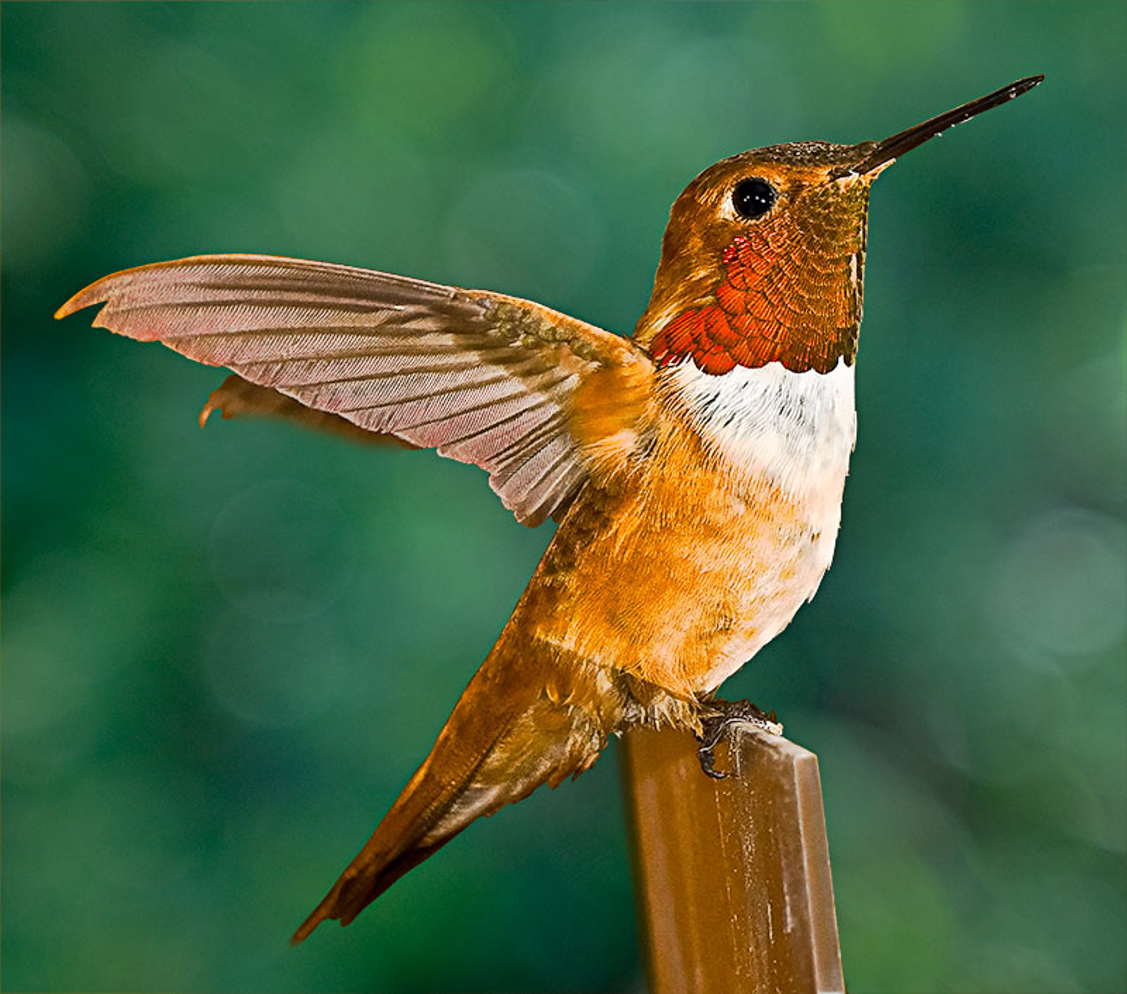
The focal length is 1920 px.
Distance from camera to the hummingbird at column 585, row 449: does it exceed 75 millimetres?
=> Yep.
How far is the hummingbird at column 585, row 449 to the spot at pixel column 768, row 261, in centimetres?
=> Looks like 1.9 centimetres.
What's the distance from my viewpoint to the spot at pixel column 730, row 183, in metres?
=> Looks like 0.134 metres.
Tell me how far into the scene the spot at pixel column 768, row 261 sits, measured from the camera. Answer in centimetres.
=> Approximately 13.3 centimetres.
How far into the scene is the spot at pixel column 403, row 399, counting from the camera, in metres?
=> 0.134 metres.
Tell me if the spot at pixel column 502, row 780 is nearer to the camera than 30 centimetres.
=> Yep.
